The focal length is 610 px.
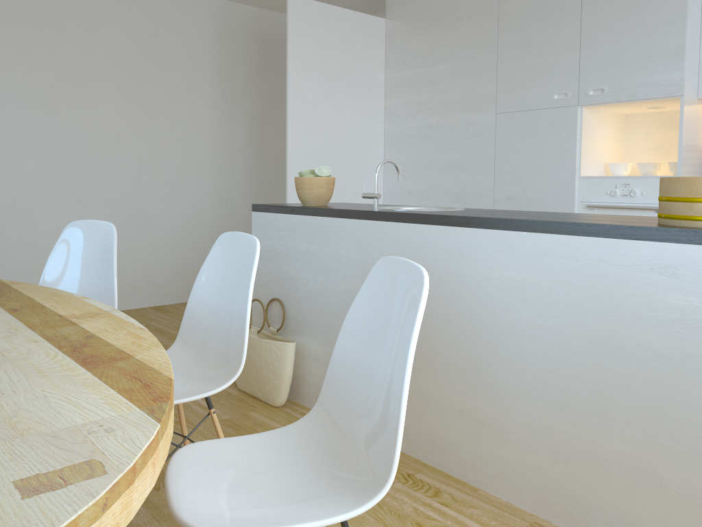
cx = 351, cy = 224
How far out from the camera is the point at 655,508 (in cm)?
167

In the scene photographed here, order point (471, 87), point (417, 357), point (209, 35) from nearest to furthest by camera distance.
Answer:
point (417, 357), point (471, 87), point (209, 35)

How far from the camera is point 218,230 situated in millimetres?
5559

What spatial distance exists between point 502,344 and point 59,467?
1575mm

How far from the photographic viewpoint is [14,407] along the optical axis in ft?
2.92

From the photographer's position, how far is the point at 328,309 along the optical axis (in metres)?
2.74

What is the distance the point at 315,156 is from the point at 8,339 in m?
3.38

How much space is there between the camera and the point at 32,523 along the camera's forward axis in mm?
590

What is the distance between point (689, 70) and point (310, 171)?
2128mm

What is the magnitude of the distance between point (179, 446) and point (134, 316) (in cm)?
330

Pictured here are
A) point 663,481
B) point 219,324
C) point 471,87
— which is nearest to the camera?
point 663,481

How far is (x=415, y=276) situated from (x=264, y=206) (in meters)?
1.97

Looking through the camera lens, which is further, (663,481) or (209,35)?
(209,35)

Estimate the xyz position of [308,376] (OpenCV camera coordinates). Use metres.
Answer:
(-0.20, 0.71, 2.86)

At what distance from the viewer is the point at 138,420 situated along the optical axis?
0.84 m

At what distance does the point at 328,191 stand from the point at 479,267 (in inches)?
43.3

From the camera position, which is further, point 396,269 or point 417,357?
point 417,357

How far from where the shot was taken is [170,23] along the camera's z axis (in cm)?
515

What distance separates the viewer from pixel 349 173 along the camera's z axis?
188 inches

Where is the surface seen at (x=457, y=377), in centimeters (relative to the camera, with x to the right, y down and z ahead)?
(38, 55, 218)

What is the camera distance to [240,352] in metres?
1.77

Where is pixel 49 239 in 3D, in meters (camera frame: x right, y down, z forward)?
(-2.30, 0.11, 4.63)

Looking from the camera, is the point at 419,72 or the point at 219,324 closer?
the point at 219,324
